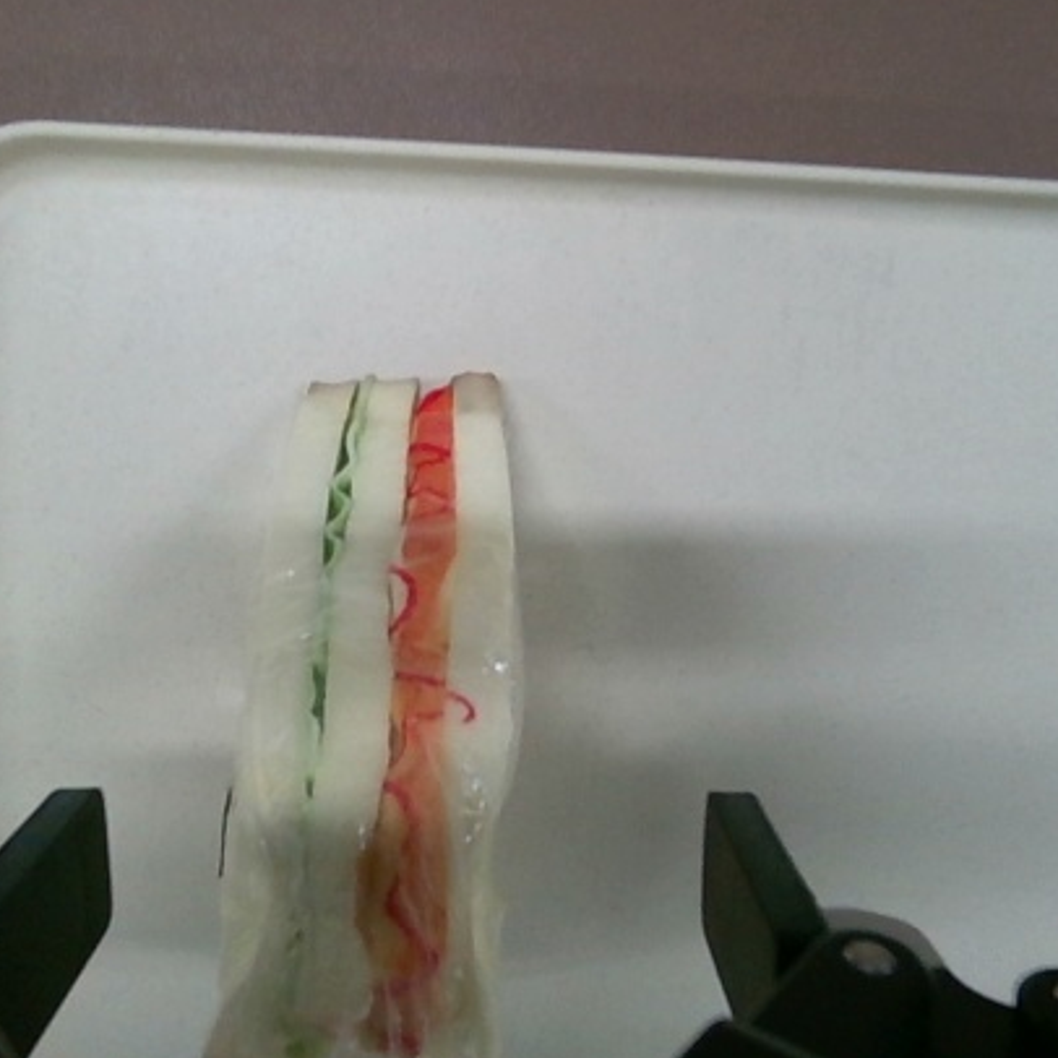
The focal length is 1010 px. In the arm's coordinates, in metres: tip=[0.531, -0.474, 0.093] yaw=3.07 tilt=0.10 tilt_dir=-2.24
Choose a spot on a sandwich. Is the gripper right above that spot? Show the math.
Sandwich: at (379, 730)
Spot straight below the gripper: (414, 806)
Gap right in the image ≈ -0.006 m
Gap up in the image ≈ 0.011 m
Image right, in the arm's axes = (cos(yaw), sin(yaw)) = (cos(3.07), sin(3.07)) = (-0.997, 0.072)
Image up, in the arm's axes = (-sin(yaw), cos(yaw)) = (-0.072, -0.997)
Move = gap right · image right + gap up · image up = -0.006 · (-0.997, 0.072) + 0.011 · (-0.072, -0.997) = (0.005, -0.011) m
Target = tip + move = (0.531, -0.474) + (0.005, -0.011) = (0.536, -0.485) m
Length of the move = √(0.005² + (-0.011)²) = 0.012 m
Lined up (within 0.02 m)? 0.012 < 0.02, so yes
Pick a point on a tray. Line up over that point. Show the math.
Tray: at (900, 444)
Spot straight below the gripper: (414, 806)
Gap right in the image ≈ 0.122 m
Gap up in the image ≈ 0.053 m
Image right, in the arm's axes = (cos(yaw), sin(yaw)) = (cos(3.07), sin(3.07)) = (-0.997, 0.072)
Image up, in the arm's axes = (-sin(yaw), cos(yaw)) = (-0.072, -0.997)
Move = gap right · image right + gap up · image up = 0.122 · (-0.997, 0.072) + 0.053 · (-0.072, -0.997) = (-0.125, -0.044) m
Target = tip + move = (0.531, -0.474) + (-0.125, -0.044) = (0.406, -0.518) m
Length of the move = √((-0.125)² + (-0.044)²) = 0.133 m
Lined up already (within 0.02 m)? 0.133 ≥ 0.02, so no
